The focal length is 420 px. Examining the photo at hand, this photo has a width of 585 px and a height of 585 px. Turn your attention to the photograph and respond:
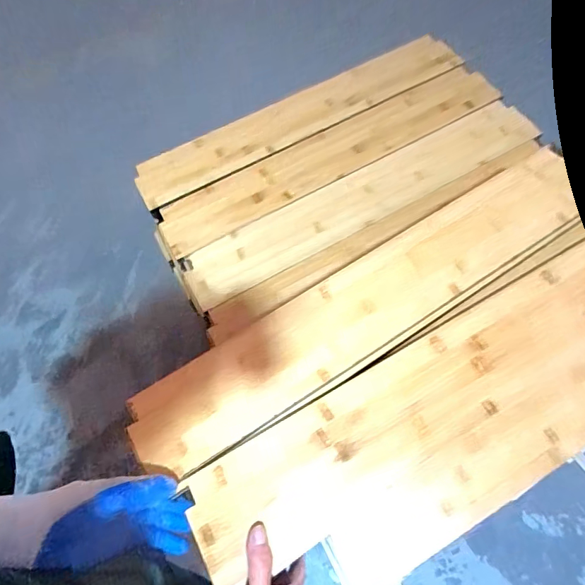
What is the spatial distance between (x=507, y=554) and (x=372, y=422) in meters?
1.038

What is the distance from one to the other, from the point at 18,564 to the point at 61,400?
3.905 feet

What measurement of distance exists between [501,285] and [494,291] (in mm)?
14

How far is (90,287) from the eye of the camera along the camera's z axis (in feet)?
5.372

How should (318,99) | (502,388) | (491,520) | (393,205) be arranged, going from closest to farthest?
(502,388) < (393,205) < (318,99) < (491,520)

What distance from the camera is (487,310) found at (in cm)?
53.2

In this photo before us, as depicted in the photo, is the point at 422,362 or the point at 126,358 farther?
the point at 126,358

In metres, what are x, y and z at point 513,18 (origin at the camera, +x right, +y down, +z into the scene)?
(0.495, -0.613, 0.939)

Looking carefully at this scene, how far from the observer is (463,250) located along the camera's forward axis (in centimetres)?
57.7

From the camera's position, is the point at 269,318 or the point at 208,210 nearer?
the point at 269,318

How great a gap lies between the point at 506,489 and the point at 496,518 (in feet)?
2.610

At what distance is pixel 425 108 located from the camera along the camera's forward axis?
0.880 m

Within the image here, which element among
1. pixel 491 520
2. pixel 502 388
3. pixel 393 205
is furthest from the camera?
pixel 491 520

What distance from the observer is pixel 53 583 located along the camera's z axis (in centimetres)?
36.8

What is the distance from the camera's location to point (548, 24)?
36.30 inches

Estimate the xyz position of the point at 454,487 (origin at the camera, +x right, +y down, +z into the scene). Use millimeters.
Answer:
(221, 265, 572)

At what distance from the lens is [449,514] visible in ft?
1.839

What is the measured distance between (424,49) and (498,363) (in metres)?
0.788

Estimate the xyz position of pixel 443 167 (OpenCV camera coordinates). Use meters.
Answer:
(0.292, -0.242, 0.814)

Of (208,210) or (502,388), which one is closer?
(502,388)

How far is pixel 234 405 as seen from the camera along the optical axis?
49.7 centimetres

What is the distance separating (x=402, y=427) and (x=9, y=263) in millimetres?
1875

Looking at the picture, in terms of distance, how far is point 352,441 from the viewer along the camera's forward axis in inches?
18.53
